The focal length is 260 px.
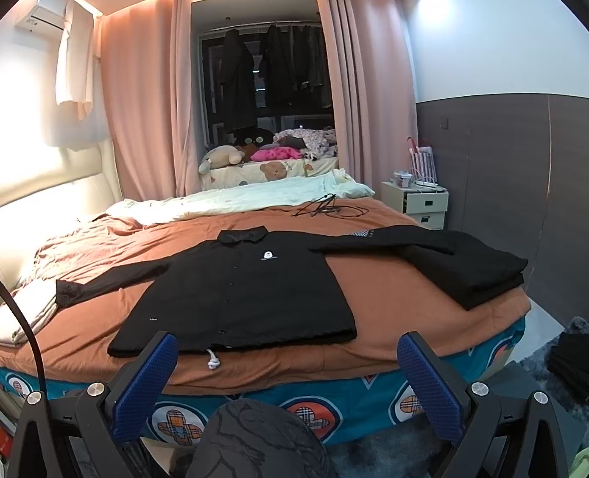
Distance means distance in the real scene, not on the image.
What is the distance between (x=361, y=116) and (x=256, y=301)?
2.042m

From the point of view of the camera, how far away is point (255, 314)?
46.3cm

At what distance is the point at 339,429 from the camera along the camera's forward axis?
17.92 inches

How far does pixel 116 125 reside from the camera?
1.633 metres

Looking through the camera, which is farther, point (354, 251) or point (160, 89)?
point (160, 89)

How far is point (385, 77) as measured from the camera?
1981 millimetres

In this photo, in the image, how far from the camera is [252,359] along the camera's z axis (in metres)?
0.388

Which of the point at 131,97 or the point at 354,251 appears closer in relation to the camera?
the point at 354,251

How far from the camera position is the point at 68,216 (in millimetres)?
1137

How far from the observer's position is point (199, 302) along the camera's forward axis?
510mm

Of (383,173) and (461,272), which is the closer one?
(461,272)

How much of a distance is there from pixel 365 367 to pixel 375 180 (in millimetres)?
2050

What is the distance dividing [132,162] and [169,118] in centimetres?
46.4

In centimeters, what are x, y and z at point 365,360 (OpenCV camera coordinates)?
(12.2, 20.4, 40.3)

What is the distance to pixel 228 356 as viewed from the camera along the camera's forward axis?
15.31 inches

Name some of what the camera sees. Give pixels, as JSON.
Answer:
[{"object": "rug", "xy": [532, 365]}]

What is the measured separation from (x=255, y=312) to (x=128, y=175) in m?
1.998

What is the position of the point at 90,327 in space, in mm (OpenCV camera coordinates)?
(-462, 190, 442)
